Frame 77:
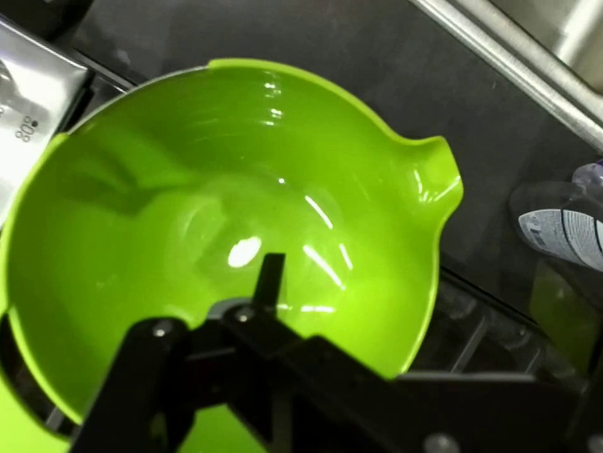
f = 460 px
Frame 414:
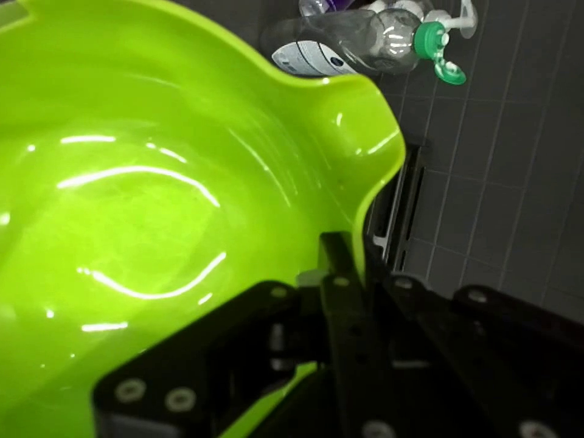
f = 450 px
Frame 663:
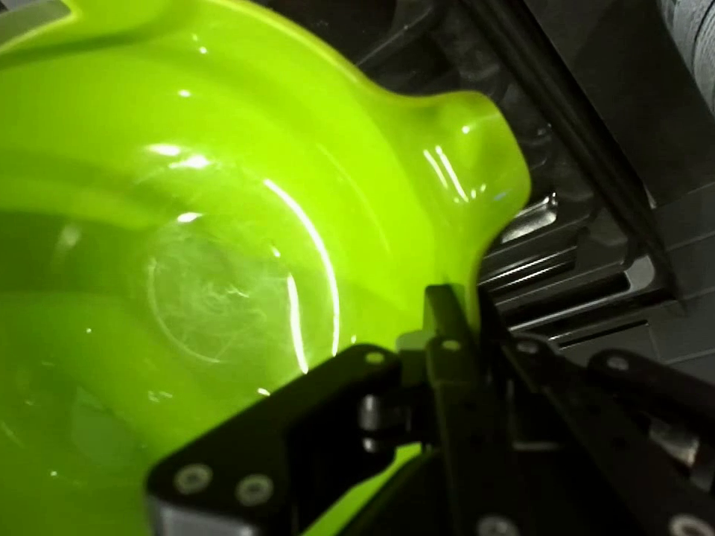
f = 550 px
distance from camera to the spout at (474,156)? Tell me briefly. Estimated at 164 mm.
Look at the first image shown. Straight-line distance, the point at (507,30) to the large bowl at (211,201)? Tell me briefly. approx 325 mm
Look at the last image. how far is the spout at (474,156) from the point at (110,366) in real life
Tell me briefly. Looks like 151 mm.
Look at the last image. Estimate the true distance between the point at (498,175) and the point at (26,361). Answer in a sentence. I get 174 mm.
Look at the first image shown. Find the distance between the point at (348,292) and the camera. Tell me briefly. Roughly 278 mm.
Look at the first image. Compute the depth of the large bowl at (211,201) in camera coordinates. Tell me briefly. About 271 mm.
